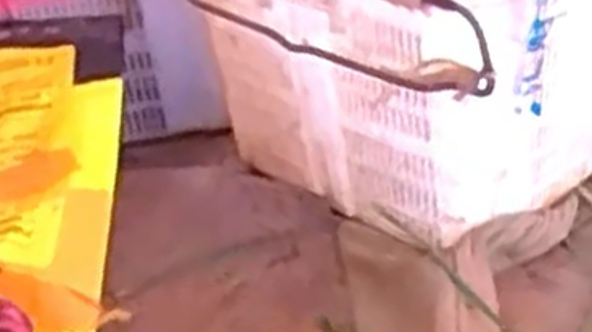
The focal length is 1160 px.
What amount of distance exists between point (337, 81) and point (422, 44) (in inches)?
5.46

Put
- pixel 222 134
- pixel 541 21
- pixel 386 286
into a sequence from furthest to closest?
1. pixel 222 134
2. pixel 386 286
3. pixel 541 21

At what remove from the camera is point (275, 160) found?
1.521 metres

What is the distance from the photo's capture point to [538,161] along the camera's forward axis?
136.1 cm

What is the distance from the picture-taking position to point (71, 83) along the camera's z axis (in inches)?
55.54

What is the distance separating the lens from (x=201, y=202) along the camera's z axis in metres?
1.533

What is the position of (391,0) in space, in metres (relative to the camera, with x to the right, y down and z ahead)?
(0.097, -0.167, 1.172)

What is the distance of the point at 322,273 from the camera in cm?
138.7

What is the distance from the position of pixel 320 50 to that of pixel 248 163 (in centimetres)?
34.1

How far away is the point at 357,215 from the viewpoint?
4.669ft

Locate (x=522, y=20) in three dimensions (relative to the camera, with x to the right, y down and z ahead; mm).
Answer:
(234, -152, 1188)

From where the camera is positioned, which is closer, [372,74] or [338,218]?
[372,74]

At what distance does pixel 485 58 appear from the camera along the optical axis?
112.4 centimetres

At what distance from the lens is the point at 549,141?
4.425ft

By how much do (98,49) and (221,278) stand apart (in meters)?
0.361

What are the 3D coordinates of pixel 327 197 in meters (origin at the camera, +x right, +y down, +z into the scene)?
(0.040, 0.039, 1.451)

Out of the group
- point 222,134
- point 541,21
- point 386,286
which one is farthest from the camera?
point 222,134

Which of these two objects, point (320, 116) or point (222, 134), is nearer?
point (320, 116)

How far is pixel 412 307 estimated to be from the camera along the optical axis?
1.280 m

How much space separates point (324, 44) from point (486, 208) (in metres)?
0.281

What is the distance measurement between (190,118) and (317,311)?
0.445 m

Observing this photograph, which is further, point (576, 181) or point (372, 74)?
point (576, 181)

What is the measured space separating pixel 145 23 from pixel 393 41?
51.6cm
